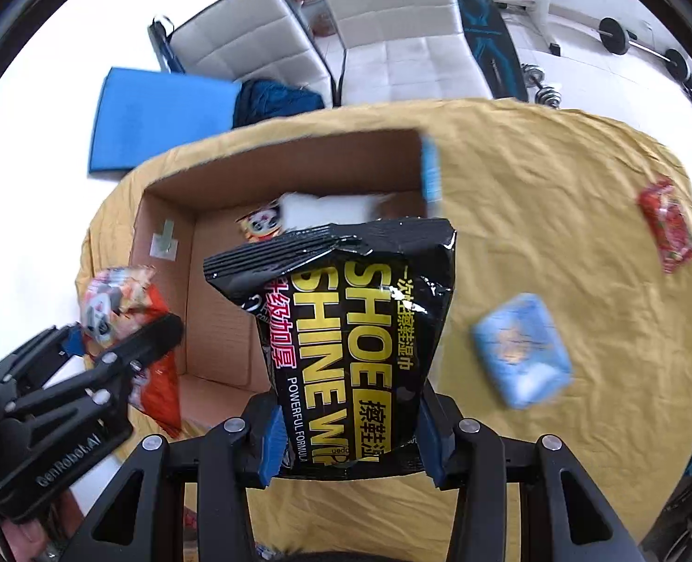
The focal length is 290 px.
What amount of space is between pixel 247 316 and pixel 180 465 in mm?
280

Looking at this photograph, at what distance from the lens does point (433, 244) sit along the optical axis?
0.260 feet

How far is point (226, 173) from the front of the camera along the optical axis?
27.3 cm

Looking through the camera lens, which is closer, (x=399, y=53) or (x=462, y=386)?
(x=462, y=386)

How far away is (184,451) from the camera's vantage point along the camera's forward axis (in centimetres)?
6.2

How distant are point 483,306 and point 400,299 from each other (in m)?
0.209

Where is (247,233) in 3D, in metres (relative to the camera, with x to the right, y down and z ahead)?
(-0.110, -0.054, 0.306)

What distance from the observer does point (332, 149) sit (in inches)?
8.95

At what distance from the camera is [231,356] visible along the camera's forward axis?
32.7 centimetres

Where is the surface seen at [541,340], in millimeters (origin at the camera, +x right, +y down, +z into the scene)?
(180, 52, 214)

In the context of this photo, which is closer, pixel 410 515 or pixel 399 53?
pixel 410 515

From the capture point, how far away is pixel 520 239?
250 millimetres

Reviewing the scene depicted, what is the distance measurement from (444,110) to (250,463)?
357 millimetres

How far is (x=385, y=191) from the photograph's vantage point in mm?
292

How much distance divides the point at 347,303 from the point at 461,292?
21.2cm

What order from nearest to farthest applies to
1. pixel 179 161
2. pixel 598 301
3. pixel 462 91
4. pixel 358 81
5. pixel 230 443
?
pixel 230 443, pixel 598 301, pixel 179 161, pixel 462 91, pixel 358 81

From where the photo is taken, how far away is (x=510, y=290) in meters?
0.248

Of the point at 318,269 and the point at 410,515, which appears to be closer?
the point at 318,269

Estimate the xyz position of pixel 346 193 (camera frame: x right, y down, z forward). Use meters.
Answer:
(0.000, -0.098, 0.311)

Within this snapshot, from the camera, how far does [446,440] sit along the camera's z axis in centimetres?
6.6

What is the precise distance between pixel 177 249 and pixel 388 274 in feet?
1.229

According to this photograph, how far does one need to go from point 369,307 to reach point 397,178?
0.214m

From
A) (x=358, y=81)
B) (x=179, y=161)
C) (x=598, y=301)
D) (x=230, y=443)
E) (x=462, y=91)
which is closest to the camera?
(x=230, y=443)
